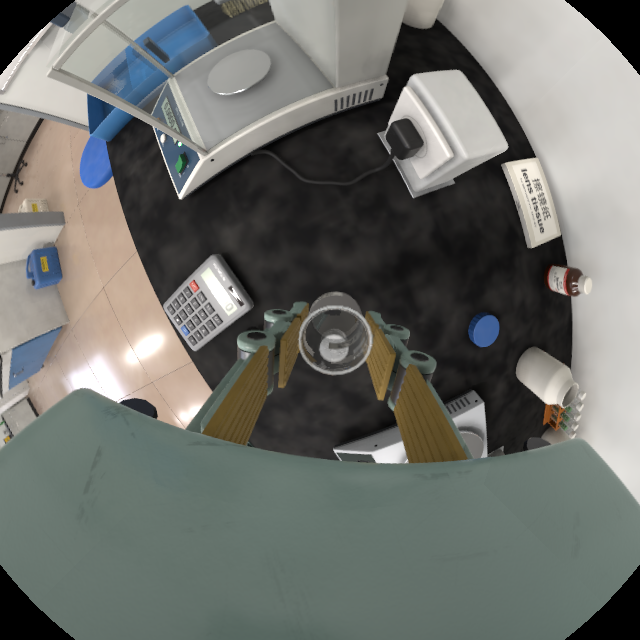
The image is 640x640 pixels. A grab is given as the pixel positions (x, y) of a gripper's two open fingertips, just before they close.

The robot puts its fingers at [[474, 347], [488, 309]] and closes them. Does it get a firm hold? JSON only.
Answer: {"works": true}

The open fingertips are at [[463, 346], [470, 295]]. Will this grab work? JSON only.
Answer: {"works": false, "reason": "slips"}

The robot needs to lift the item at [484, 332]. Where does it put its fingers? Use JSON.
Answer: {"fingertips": [[470, 348], [492, 308]]}

